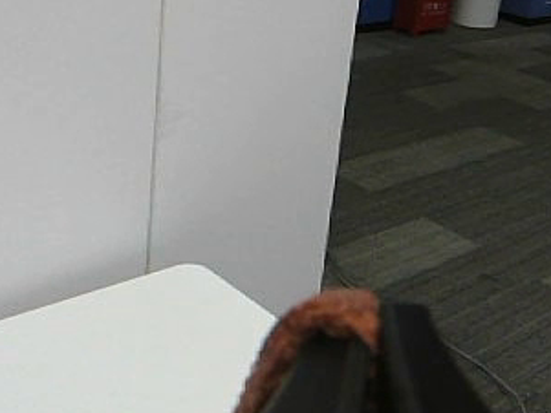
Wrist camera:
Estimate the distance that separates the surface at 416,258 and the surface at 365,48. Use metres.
2.44m
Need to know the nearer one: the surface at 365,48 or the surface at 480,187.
the surface at 480,187
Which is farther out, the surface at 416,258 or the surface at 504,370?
the surface at 416,258
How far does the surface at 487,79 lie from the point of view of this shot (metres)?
4.74m
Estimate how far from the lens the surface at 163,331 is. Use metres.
1.11m
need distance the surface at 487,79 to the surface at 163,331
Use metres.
3.94m
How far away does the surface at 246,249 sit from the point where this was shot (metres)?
1.42m
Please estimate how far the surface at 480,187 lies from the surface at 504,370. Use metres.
1.17m
